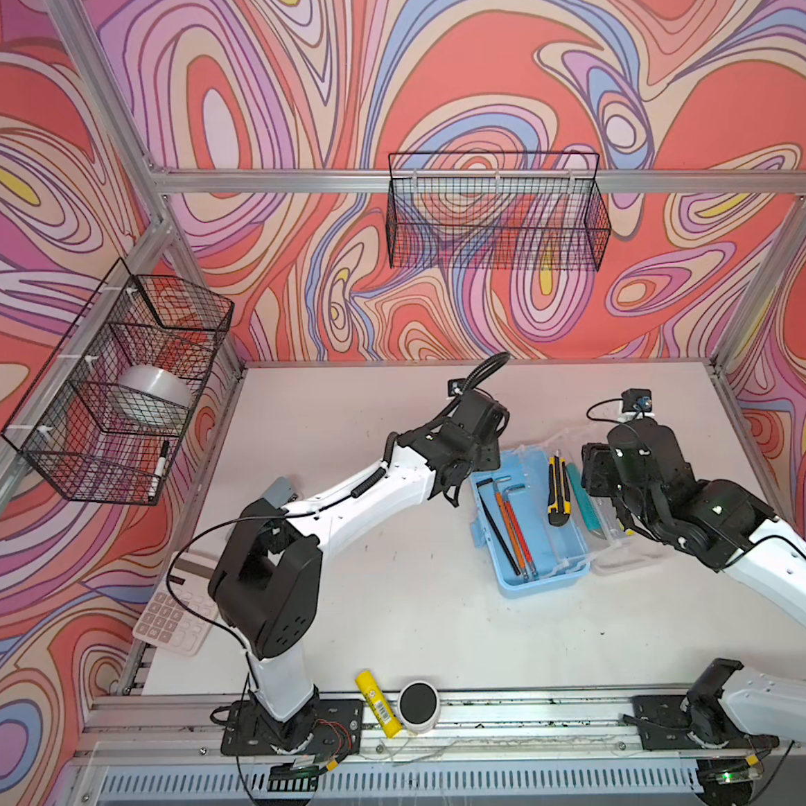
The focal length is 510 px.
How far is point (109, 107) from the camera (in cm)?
80.1
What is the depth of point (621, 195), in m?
0.978
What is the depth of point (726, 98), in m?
0.849
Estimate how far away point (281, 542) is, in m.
0.511
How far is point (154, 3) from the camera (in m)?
0.736
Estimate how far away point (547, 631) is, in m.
0.848
